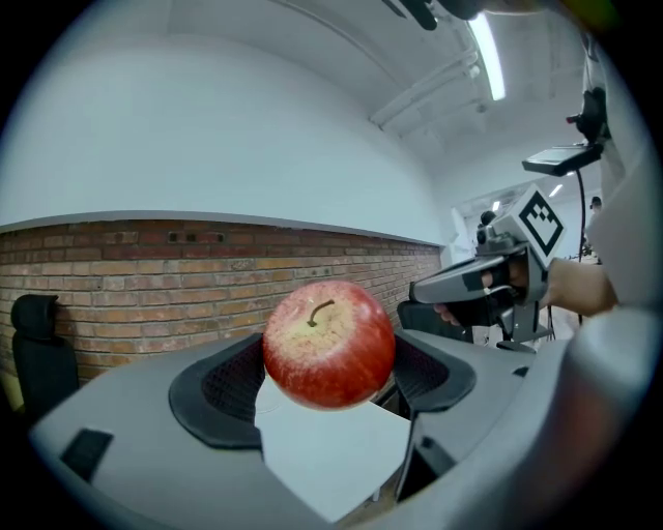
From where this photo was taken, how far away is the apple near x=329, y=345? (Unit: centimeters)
Roughly 6.0 cm from the viewpoint.

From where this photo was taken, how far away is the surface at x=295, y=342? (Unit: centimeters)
Roughly 6.3 cm from the viewpoint.

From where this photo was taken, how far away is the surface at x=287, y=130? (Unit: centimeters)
Roughly 64.5 cm from the viewpoint.

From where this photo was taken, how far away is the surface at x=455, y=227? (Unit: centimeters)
Roughly 212.9 cm from the viewpoint.

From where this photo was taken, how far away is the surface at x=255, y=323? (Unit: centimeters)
Roughly 59.5 cm from the viewpoint.

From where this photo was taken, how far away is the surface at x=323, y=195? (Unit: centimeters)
Roughly 74.0 cm from the viewpoint.

